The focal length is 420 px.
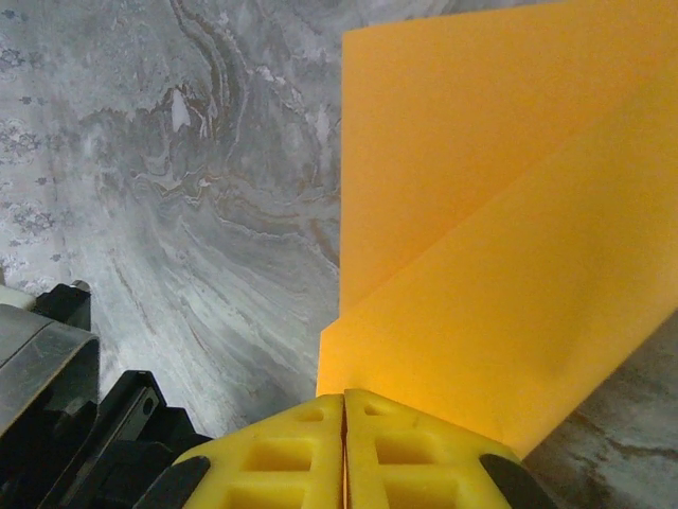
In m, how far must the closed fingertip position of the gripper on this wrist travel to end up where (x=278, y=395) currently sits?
0.070

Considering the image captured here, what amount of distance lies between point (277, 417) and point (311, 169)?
0.067 meters

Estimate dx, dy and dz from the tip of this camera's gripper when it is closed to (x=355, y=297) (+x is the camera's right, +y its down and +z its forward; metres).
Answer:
(0.003, -0.024, 0.016)

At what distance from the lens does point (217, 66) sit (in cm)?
14.9

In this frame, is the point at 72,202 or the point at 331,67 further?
the point at 72,202

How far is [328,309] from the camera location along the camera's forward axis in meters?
0.122

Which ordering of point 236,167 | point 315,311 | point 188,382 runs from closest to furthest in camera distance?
point 315,311, point 236,167, point 188,382

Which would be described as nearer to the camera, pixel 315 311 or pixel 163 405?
pixel 315 311

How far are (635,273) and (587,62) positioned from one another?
3.3 centimetres

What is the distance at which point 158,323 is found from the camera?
0.902 ft

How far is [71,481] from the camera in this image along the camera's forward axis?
0.397ft

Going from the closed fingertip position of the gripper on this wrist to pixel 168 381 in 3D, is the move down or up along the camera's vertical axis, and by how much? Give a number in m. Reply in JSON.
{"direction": "down", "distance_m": 0.050}

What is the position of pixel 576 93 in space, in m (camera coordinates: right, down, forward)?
(0.037, -0.025, 0.064)

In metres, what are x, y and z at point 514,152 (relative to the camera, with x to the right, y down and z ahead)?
(0.031, -0.018, 0.073)

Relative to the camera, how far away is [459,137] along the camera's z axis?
0.264ft

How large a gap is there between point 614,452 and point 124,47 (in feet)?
0.907

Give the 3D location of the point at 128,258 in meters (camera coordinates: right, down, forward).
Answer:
(-0.158, 0.002, 0.307)

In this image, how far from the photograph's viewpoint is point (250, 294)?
160mm

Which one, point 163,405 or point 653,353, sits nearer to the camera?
point 653,353

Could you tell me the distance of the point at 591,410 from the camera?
69mm

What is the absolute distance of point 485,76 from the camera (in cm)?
7.4

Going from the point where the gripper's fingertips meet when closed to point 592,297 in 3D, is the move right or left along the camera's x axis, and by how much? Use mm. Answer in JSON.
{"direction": "right", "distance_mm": 39}

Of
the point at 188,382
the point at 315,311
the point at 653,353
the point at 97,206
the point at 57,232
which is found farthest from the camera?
the point at 57,232

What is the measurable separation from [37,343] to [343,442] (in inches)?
2.65

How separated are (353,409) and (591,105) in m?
0.066

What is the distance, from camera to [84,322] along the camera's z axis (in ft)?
0.347
